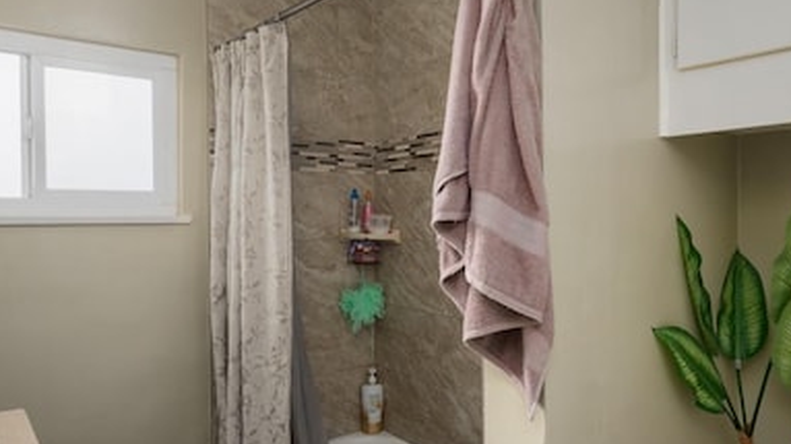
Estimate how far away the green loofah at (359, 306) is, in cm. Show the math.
Edges: (360, 282), (360, 330)
Actual span ≈ 21.5 cm
Apparent span = 330 − 282 = 48 px
Focal length ≈ 570 px
Depth = focal length × actual span / apparent span = 570 × 21.5 / 48 = 255.3 cm
